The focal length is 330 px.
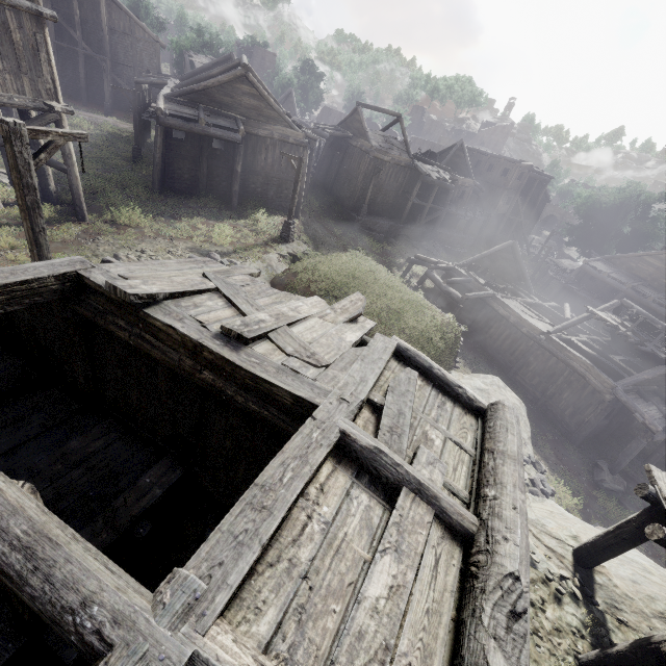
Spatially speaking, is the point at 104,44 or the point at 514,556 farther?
the point at 104,44

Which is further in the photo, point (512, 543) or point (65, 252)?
point (65, 252)

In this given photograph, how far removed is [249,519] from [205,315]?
3055 mm

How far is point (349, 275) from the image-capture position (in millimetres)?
17641

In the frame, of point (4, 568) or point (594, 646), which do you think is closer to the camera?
point (4, 568)

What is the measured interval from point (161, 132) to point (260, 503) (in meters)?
22.8

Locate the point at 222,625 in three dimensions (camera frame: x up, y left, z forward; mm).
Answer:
(-1929, 730, 2193)

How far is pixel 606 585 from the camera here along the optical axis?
7.17 metres

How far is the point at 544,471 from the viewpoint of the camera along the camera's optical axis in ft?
51.0

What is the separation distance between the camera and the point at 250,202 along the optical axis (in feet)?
78.3

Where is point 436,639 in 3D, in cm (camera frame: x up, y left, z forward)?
(-253, -85, 275)

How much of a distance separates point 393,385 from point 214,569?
2.96m

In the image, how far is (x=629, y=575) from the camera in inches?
302

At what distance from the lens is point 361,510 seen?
332 centimetres

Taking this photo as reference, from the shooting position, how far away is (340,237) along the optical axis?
1195 inches

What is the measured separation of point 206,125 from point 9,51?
9.52 metres

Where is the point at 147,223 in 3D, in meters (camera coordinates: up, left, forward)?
(5.58, 9.45, 16.94)

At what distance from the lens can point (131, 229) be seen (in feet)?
53.3

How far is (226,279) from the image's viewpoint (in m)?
6.54

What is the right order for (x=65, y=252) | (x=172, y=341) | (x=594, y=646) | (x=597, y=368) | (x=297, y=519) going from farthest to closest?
(x=597, y=368) > (x=65, y=252) > (x=594, y=646) > (x=172, y=341) > (x=297, y=519)

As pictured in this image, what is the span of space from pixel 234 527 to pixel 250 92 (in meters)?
25.3

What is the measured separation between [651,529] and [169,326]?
27.6 ft

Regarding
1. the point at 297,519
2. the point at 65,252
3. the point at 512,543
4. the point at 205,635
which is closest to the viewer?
the point at 205,635
